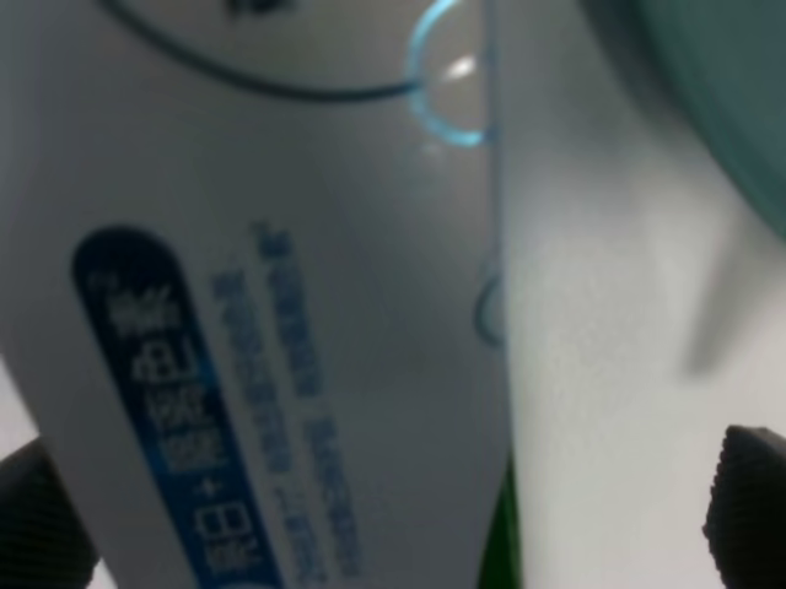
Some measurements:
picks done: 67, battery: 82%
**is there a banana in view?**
No, there's no banana in view.

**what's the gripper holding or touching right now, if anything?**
It doesn't clearly have hold of anything; the dark fingertips are apart at the left and right edges.

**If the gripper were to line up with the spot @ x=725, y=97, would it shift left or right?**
Right.

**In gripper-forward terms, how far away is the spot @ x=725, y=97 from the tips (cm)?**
Approximately 1.7 cm.

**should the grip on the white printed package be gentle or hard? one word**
Gentle

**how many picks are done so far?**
67 picks

